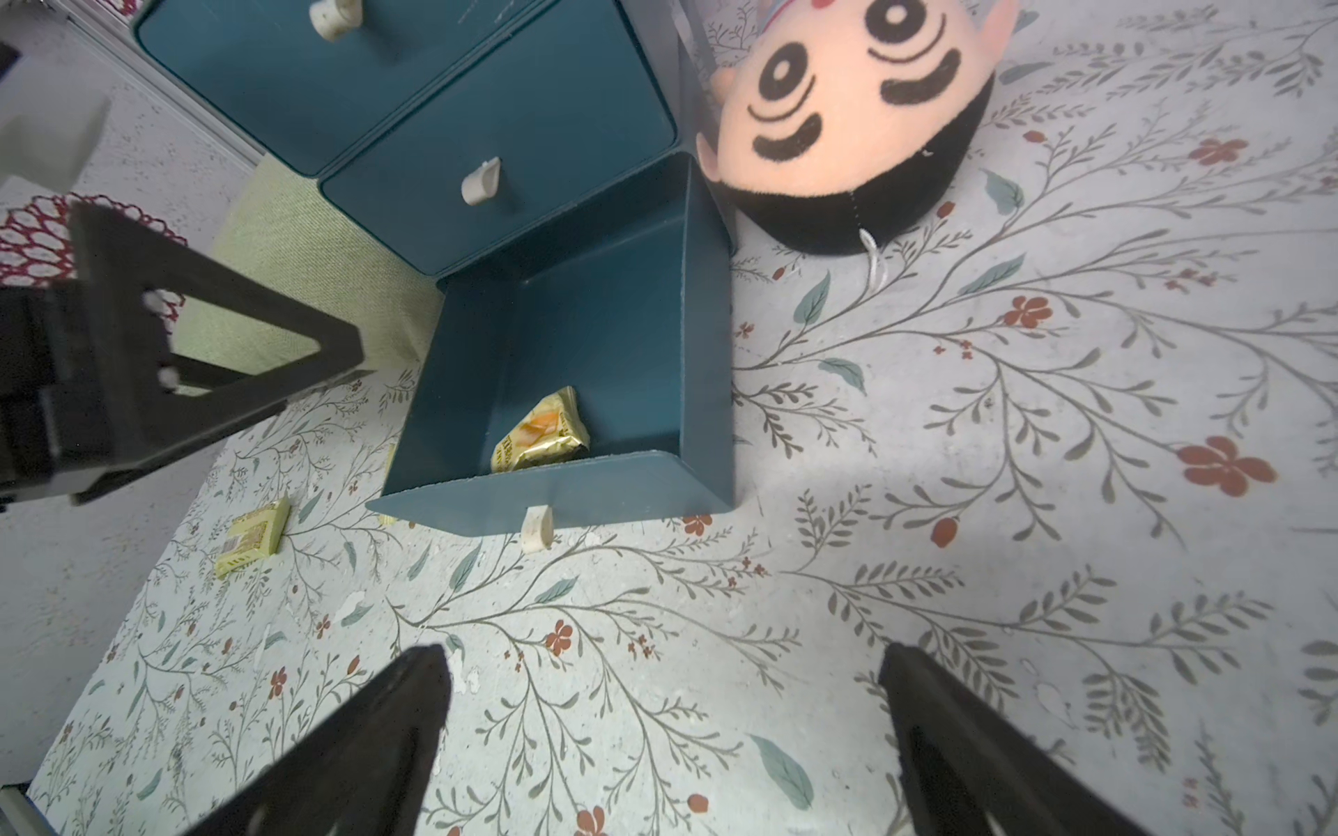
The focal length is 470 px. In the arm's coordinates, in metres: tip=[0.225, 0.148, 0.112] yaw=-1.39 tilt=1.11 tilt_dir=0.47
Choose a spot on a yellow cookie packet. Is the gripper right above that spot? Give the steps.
Yellow cookie packet: at (546, 439)
Going straight down, the gripper lands at: (808, 702)
Error right in the image ≈ -0.118 m
Error up in the image ≈ 0.119 m
Image right, in the arm's axes = (cos(yaw), sin(yaw)) = (cos(-1.39), sin(-1.39)) = (0.180, -0.984)
Image up, in the arm's axes = (-sin(yaw), cos(yaw)) = (0.984, 0.180)
Move = error right × image right + error up × image up = -0.118 × (0.180, -0.984) + 0.119 × (0.984, 0.180) = (0.096, 0.138) m
Goal = tip + move = (0.225, 0.148) + (0.096, 0.138) = (0.321, 0.286) m
Length of the move = √(0.096² + 0.138²) = 0.168 m
Lined up (within 0.02 m)? 0.168 ≥ 0.02, so no
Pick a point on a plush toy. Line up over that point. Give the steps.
Plush toy: at (857, 91)
Going straight down, the gripper lands at: (808, 702)
Error right in the image ≈ 0.072 m
Error up in the image ≈ 0.189 m
Image right, in the arm's axes = (cos(yaw), sin(yaw)) = (cos(-1.39), sin(-1.39)) = (0.180, -0.984)
Image up, in the arm's axes = (-sin(yaw), cos(yaw)) = (0.984, 0.180)
Move = error right × image right + error up × image up = 0.072 × (0.180, -0.984) + 0.189 × (0.984, 0.180) = (0.199, -0.037) m
Goal = tip + move = (0.225, 0.148) + (0.199, -0.037) = (0.424, 0.111) m
Length of the move = √(0.199² + (-0.037)²) = 0.202 m
Lined up before the move (within 0.02 m)? 0.202 ≥ 0.02, so no
